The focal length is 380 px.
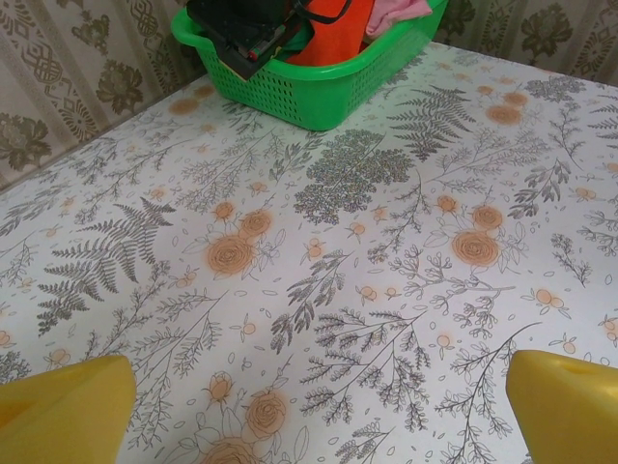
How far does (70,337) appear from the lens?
0.298 m

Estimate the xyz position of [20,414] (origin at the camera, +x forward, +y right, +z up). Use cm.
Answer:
(6.6, -5.2, -3.2)

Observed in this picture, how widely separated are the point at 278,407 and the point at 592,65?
613 millimetres

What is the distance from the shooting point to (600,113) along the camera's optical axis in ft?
1.448

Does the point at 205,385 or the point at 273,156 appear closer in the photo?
the point at 205,385

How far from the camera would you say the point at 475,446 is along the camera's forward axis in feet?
0.771

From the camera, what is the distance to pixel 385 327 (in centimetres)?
29.0

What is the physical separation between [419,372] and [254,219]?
0.201m

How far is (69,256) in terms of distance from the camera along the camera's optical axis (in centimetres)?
35.1

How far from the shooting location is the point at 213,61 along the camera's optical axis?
450 millimetres

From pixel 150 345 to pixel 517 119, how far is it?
459mm

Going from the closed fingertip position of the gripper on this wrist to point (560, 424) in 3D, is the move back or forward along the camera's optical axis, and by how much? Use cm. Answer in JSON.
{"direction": "back", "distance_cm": 1.8}

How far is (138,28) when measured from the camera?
0.489 m

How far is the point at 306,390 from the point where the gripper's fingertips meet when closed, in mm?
185

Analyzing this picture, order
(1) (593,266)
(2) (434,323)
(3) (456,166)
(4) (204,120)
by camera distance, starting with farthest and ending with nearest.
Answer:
(4) (204,120) → (3) (456,166) → (1) (593,266) → (2) (434,323)

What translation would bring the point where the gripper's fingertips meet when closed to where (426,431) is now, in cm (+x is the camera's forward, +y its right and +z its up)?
(14.8, 7.2, -9.5)

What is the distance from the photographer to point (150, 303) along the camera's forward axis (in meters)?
0.315

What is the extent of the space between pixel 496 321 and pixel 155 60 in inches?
20.99

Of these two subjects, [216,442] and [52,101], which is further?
[52,101]

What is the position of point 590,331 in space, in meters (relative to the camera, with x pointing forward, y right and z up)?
(0.277, 0.207, -0.073)

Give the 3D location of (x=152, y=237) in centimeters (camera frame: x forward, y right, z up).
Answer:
(36.0, -15.4, -0.5)

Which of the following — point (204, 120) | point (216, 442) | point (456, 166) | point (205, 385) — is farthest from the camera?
point (204, 120)

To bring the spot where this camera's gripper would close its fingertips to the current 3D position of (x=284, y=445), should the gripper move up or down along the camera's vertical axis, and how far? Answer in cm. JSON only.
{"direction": "down", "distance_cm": 10.3}

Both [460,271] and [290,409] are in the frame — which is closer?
[290,409]

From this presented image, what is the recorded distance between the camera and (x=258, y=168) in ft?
1.361

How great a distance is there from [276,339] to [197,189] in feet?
0.634

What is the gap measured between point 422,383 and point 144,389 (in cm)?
19.8
